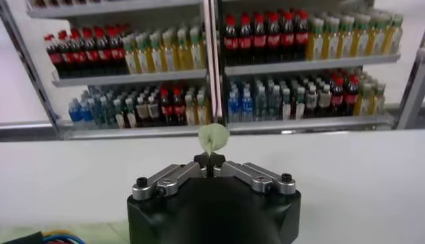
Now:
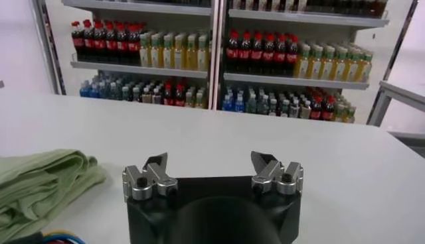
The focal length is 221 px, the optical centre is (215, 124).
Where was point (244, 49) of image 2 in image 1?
[244, 36]
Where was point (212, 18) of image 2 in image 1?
[202, 5]
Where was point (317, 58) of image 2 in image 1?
[334, 33]
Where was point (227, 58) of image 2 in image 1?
[226, 49]
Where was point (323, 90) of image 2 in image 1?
[342, 69]
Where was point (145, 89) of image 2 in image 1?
[139, 99]
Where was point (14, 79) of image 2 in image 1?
[6, 106]
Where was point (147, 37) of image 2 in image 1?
[131, 40]
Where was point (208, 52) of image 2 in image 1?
[203, 46]
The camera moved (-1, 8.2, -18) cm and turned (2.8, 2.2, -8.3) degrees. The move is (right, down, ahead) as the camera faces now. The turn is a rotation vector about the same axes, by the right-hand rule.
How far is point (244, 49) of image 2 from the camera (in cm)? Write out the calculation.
Same point in image 1: (244, 36)
Lens distortion: small
With the camera's turn undone = (244, 36) rotated by (-2.8, -2.2, 8.3) degrees = (246, 53)
Disparity in y = 53 - 49 = 4 px, too small to triangulate
Depth by eye ~ 133.1 cm
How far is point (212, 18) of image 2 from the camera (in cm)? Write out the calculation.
Same point in image 1: (202, 5)
Lens distortion: small
With the camera's turn undone = (202, 5) rotated by (-2.8, -2.2, 8.3) degrees = (210, 17)
Disparity in x = 210 - 212 = -2 px, too small to triangulate
Depth by eye ~ 117.2 cm
